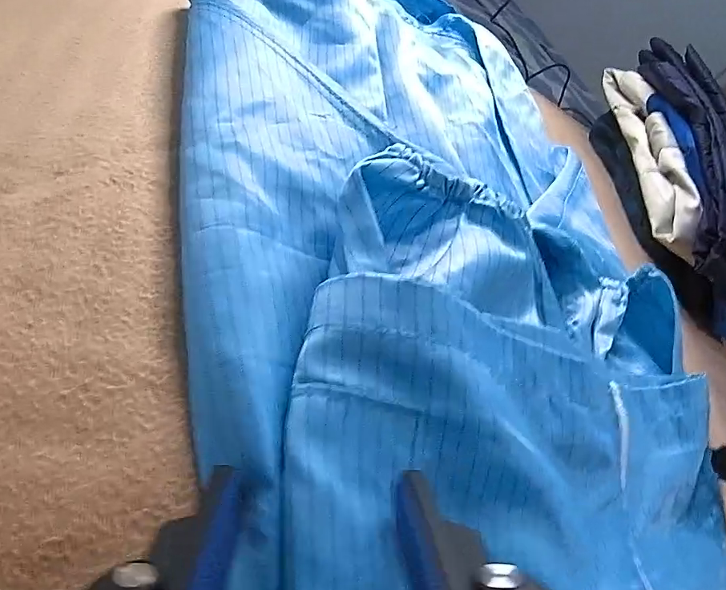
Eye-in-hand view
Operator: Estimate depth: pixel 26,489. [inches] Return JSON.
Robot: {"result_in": 3.8}
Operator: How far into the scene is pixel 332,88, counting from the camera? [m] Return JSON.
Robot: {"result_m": 0.235}
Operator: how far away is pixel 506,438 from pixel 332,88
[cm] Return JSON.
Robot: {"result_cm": 18.6}
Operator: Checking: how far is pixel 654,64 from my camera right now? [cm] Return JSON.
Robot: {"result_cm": 46.5}
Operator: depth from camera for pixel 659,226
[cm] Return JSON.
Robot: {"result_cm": 44.7}
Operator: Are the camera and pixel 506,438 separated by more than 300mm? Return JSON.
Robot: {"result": false}
